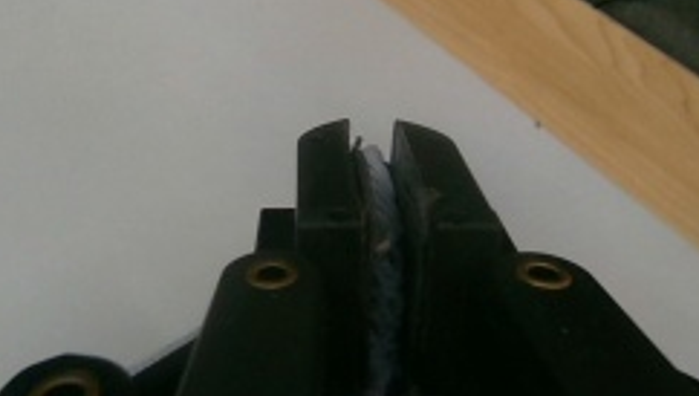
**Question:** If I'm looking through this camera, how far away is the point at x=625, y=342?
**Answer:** approximately 6.5 cm

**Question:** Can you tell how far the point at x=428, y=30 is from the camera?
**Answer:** approximately 31.7 cm

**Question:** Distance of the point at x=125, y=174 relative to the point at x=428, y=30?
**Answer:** approximately 16.7 cm

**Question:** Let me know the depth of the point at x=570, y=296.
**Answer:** approximately 7.2 cm

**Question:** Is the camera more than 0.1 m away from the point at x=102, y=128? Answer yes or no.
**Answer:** yes

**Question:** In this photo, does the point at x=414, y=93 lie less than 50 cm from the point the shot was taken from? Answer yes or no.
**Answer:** yes

